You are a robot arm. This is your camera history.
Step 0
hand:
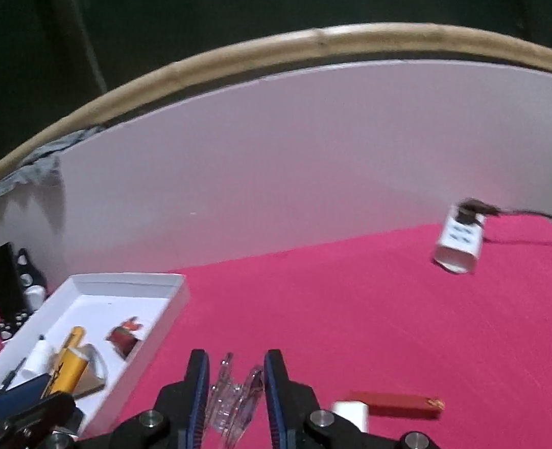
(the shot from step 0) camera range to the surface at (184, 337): 0.343 m.
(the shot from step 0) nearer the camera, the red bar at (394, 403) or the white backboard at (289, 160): The red bar.
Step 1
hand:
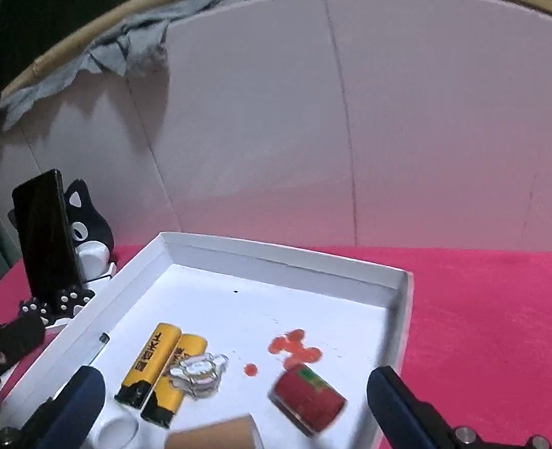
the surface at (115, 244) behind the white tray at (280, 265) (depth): 0.115 m.
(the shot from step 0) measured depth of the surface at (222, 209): 0.450 m.
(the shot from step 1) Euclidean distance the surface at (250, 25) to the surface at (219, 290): 0.243 m.
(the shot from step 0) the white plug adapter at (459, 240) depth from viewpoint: 0.350 m.
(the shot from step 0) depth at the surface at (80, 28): 0.412 m.
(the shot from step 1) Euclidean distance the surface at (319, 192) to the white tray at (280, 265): 0.081 m.
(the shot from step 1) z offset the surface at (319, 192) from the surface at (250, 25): 0.072 m.
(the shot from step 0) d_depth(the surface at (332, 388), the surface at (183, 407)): 0.172 m.
